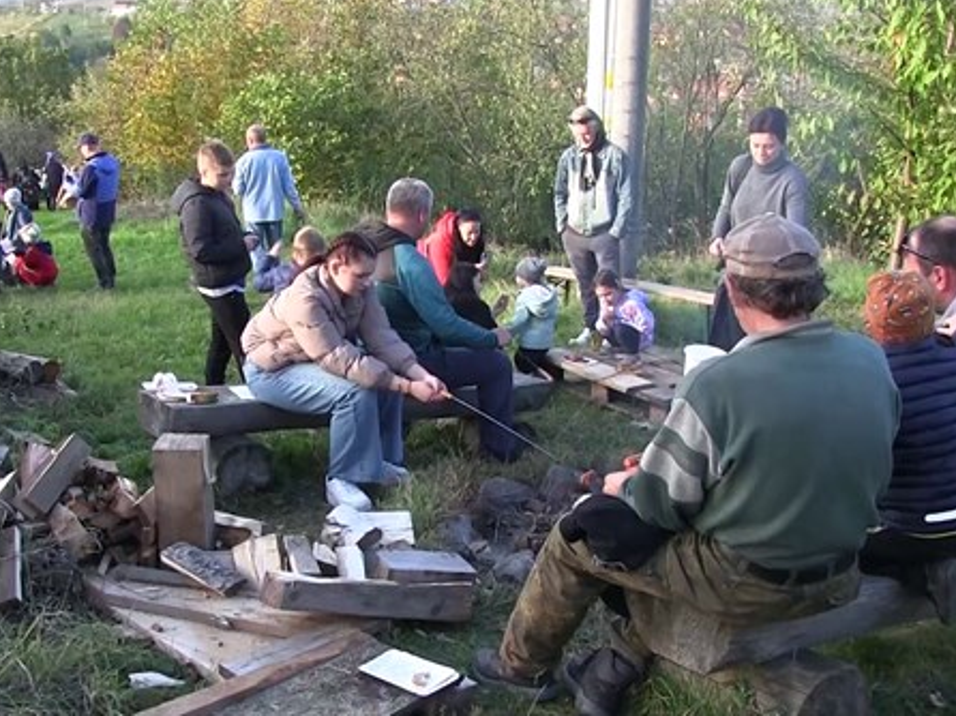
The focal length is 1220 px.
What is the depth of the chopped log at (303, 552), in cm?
435.2
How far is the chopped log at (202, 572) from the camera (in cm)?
444.5
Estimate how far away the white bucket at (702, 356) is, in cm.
459.6
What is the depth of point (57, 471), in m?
4.656
